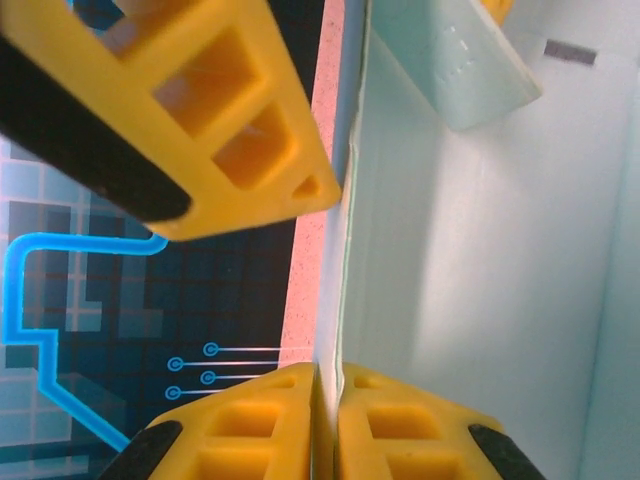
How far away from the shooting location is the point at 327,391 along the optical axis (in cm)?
7.2

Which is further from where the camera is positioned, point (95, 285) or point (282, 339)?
point (282, 339)

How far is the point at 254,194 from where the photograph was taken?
0.054m

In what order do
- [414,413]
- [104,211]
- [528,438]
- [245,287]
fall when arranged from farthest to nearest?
[245,287] → [104,211] → [528,438] → [414,413]

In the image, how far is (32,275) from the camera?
0.394 meters

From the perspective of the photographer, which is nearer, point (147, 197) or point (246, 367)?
point (147, 197)

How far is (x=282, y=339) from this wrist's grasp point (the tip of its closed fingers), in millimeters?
405

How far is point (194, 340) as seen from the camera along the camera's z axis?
45.8 cm

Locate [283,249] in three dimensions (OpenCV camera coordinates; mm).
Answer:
(-44, 12, 471)

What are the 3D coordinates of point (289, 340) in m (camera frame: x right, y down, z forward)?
(-0.036, 0.119, 0.459)

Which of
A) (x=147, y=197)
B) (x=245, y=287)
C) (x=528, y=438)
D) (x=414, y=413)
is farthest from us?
(x=245, y=287)

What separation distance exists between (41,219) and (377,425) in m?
0.434

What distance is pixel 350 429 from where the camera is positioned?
0.062 m

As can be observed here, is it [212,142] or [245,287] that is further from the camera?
[245,287]

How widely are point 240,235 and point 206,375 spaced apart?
17.6cm

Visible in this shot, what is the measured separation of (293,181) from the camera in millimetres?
59

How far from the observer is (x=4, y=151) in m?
0.368

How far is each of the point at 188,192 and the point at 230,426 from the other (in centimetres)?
4.7

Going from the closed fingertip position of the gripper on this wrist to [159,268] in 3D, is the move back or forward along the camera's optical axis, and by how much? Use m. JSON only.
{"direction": "forward", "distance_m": 0.338}

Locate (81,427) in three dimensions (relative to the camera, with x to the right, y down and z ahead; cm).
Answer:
(-27.0, 21.3, 43.6)

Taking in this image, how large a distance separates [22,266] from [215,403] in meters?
0.427

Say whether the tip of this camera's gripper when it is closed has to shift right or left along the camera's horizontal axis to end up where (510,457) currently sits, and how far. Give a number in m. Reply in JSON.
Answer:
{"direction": "right", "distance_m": 0.026}

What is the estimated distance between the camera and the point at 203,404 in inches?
2.72

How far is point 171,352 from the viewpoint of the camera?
451mm

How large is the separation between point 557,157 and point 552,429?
0.107 m

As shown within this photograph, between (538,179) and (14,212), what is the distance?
0.449m

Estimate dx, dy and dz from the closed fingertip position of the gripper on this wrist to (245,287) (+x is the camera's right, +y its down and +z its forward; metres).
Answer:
(-0.090, 0.023, 0.372)
